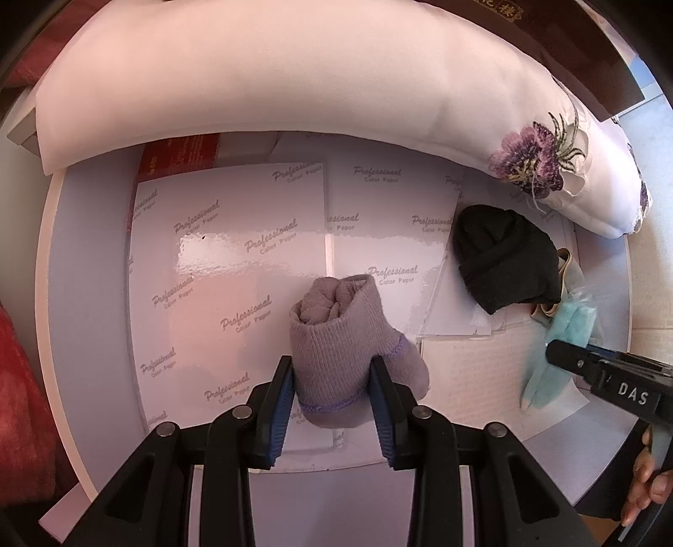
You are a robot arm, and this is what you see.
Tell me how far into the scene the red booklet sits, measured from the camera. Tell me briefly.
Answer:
Roughly 15.5 cm.
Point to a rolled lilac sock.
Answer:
column 340, row 333
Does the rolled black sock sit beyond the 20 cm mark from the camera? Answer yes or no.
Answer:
No.
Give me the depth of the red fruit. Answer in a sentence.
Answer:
I don't see a red fruit.
